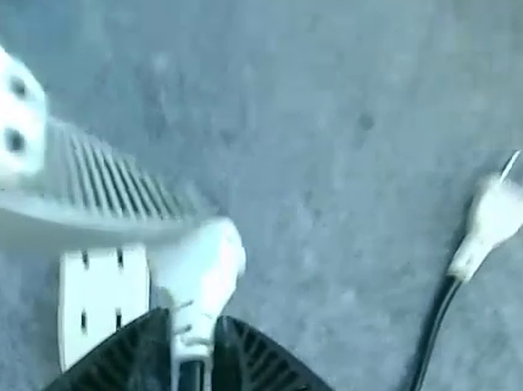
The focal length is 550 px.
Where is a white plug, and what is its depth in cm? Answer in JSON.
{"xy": [505, 206], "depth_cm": 21.3}
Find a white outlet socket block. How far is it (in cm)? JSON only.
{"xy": [104, 283], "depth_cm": 18.7}
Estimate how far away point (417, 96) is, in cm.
22.8
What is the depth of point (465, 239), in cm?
21.6
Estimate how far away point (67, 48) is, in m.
0.223
